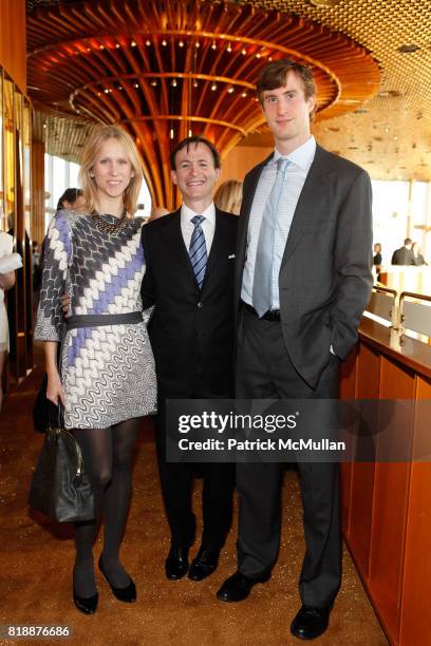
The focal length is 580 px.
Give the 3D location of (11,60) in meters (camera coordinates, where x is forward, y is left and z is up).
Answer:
(5.54, 1.94, 2.49)

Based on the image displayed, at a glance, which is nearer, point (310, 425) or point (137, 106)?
point (310, 425)

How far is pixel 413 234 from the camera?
25891mm

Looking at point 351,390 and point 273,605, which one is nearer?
point 273,605

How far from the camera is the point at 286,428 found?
7.30 feet

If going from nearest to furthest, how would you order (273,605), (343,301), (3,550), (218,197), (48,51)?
(343,301) → (273,605) → (3,550) → (218,197) → (48,51)

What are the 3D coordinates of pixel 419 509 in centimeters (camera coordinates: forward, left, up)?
(176, -62, -56)

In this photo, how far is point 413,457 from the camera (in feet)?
6.07

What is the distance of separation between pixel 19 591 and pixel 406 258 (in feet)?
40.5

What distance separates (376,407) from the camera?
7.61 feet

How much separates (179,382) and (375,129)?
49.7ft

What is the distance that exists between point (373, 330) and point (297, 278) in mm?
631

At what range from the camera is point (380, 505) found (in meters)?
2.20

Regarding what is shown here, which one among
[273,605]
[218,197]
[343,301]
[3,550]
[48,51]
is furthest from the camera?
[48,51]

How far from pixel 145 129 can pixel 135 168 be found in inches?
305

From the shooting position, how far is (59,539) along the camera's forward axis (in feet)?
9.33

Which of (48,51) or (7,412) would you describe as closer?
(7,412)

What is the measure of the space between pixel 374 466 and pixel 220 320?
843 millimetres

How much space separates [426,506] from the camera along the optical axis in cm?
172

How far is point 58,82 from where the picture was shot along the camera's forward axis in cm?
954

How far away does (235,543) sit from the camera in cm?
287

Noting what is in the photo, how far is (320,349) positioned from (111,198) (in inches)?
37.2

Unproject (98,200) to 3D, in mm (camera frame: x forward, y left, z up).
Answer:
(2166, 434, 457)
